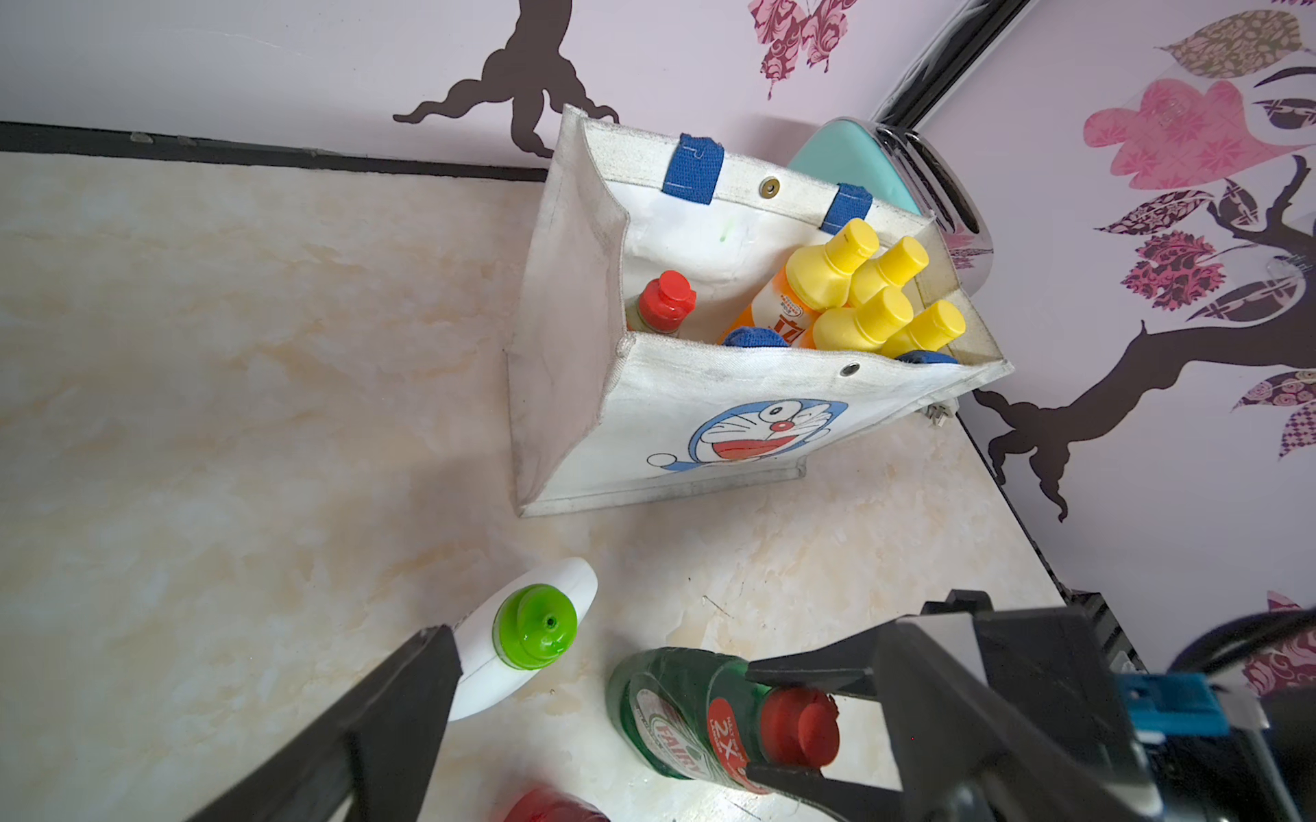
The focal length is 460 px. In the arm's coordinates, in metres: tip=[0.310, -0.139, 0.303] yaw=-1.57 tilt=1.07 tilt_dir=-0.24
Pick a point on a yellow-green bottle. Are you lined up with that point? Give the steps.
Yellow-green bottle: at (888, 269)
Spot straight below the gripper: (498, 682)
Gap right in the picture ≈ 0.221 m
Gap up in the picture ≈ 0.254 m
Picture right, in the arm's axes = (cos(yaw), sin(yaw)) = (cos(-1.57), sin(-1.57)) = (0.001, -1.000)
Picture up, in the arm's axes = (-sin(yaw), cos(yaw)) = (1.000, 0.001)
Move = gap right × picture right + gap up × picture up = 0.221 × (0.001, -1.000) + 0.254 × (1.000, 0.001) = (0.254, -0.221) m
New position = tip + move = (0.310, -0.139) + (0.254, -0.221) = (0.564, -0.360) m
Length of the move = √(0.254² + (-0.221)²) = 0.337 m
Lined up (within 0.02 m)? 0.337 ≥ 0.02, so no
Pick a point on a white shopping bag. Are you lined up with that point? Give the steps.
White shopping bag: at (646, 418)
Spot straight below the gripper: (498, 682)
Gap right in the picture ≈ 0.042 m
Gap up in the picture ≈ 0.120 m
Picture right, in the arm's axes = (cos(yaw), sin(yaw)) = (cos(-1.57), sin(-1.57)) = (0.001, -1.000)
Picture up, in the arm's axes = (-sin(yaw), cos(yaw)) = (1.000, 0.001)
Move = gap right × picture right + gap up × picture up = 0.042 × (0.001, -1.000) + 0.120 × (1.000, 0.001) = (0.120, -0.042) m
New position = tip + move = (0.310, -0.139) + (0.120, -0.042) = (0.430, -0.181) m
Length of the move = √(0.120² + (-0.042)²) = 0.127 m
Lined up (within 0.02 m)? 0.127 ≥ 0.02, so no
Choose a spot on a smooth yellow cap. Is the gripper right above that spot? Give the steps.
Smooth yellow cap: at (852, 246)
Spot straight below the gripper: (498, 682)
Gap right in the picture ≈ 0.169 m
Gap up in the picture ≈ 0.242 m
Picture right, in the arm's axes = (cos(yaw), sin(yaw)) = (cos(-1.57), sin(-1.57)) = (0.001, -1.000)
Picture up, in the arm's axes = (-sin(yaw), cos(yaw)) = (1.000, 0.001)
Move = gap right × picture right + gap up × picture up = 0.169 × (0.001, -1.000) + 0.242 × (1.000, 0.001) = (0.242, -0.169) m
New position = tip + move = (0.310, -0.139) + (0.242, -0.169) = (0.552, -0.308) m
Length of the move = √(0.242² + (-0.169)²) = 0.295 m
Lined up (within 0.02 m)? 0.295 ≥ 0.02, so no
